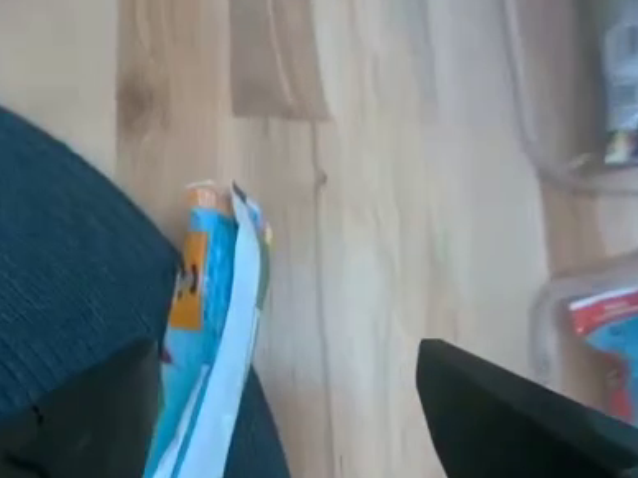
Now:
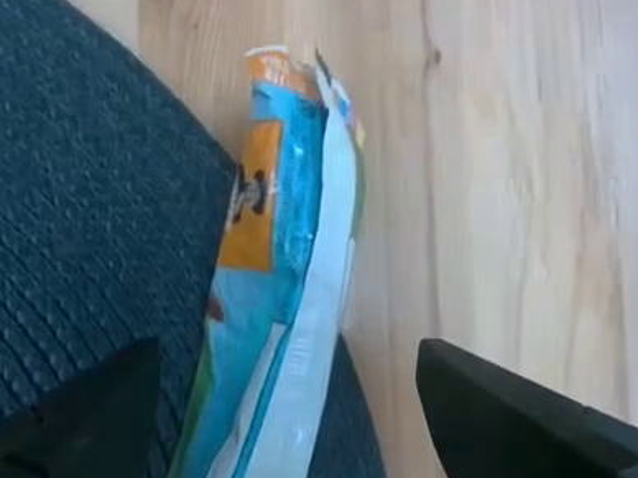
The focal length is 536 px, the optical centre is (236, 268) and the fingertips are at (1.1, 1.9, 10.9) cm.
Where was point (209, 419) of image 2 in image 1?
[161, 430]
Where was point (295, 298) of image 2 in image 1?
[215, 348]
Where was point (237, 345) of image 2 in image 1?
[179, 379]
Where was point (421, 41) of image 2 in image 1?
[313, 168]
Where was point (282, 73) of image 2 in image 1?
[209, 200]
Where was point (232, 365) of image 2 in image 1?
[176, 393]
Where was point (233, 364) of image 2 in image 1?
[176, 392]
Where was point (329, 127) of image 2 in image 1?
[240, 234]
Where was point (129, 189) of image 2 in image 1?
[107, 273]
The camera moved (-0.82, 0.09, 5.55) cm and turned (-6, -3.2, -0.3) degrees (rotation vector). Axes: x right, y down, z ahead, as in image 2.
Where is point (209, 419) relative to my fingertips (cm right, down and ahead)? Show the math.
In image 1: (161, 430)
Lens distortion: small
Corrected for the turn = (161, 430) rotated by (6, 3.2, 0.3) degrees = (192, 369)
Shift in y = 369 - 419 = -50 px
Pixels from centre = 369 - 268 = 101 px
Depth = (focal length × move down - pixels from centre × move ahead) / shift = (536 × 0.09 - 101 × 5.55) / (-50) = (48.24 - 560.55) / (-50) = -512.31 / (-50) = 10.2 cm
Right of the camera = (x - centre x) × depth / focal length = (209 - 236) × 10.2 / 536 = -0.5 cm
Down from the camera = (y - centre y) × depth / focal length = (419 - 268) × 10.2 / 536 = 2.9 cm
Offset = (right, down, depth) - fingertips = (-0.5, 2.9, 10.2) - (1.1, 1.9, 10.9) = (-1.6, 1.0, -0.7) cm
Would the fingertips close on that exact spot? yes
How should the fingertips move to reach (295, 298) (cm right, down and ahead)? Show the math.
In image 1: (215, 348)
Lens distortion: small
Corrected for the turn = (215, 348) rotated by (6, 3.2, 0.3) degrees = (245, 291)
Shift in x = 245 - 295 = -50 px
Pixels from centre = 245 - 236 = 9 px
Depth = (focal length × move right - pixels from centre × move ahead) / shift = (536 × (-0.82) - 9 × 5.55) / (-50) = (-439.52 - 49.95) / (-50) = -489.47 / (-50) = 9.8 cm
Right of the camera = (x - centre x) × depth / focal length = (295 - 236) × 9.8 / 536 = 1.1 cm
Down from the camera = (y - centre y) × depth / focal length = (298 - 268) × 9.8 / 536 = 0.5 cm
Offset = (right, down, depth) - fingertips = (1.1, 0.5, 9.8) - (1.1, 1.9, 10.9) = (0.0, -1.4, -1.1) cm
Would the fingertips close on that exact spot? maybe
